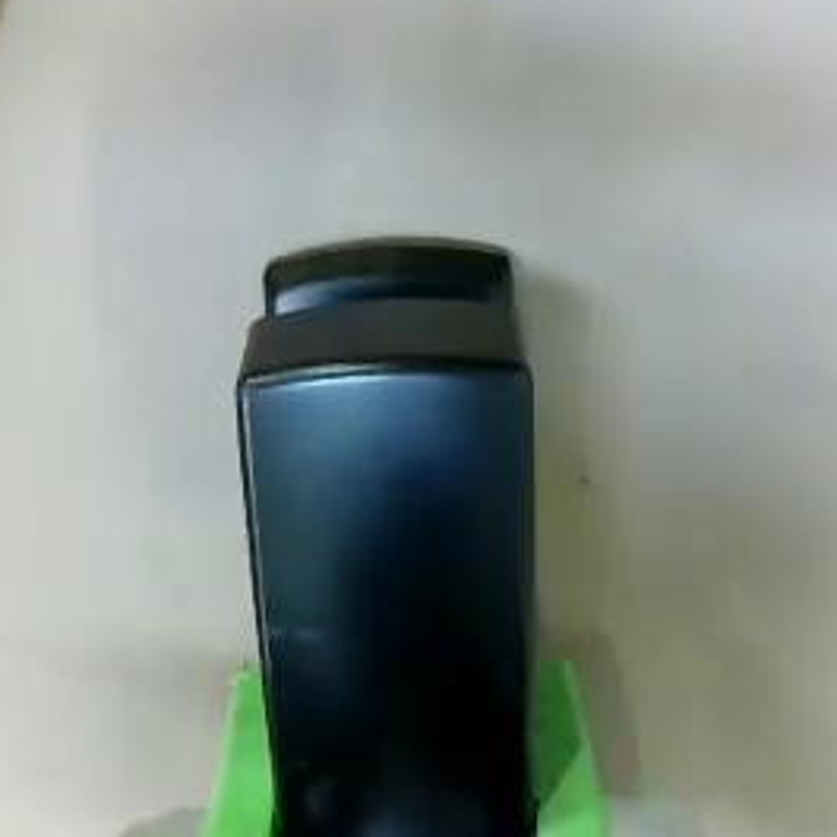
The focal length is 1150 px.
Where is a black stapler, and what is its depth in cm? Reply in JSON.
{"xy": [390, 595], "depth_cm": 10.9}
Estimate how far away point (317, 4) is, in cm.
15.2
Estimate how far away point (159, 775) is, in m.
0.181
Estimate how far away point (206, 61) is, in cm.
15.6
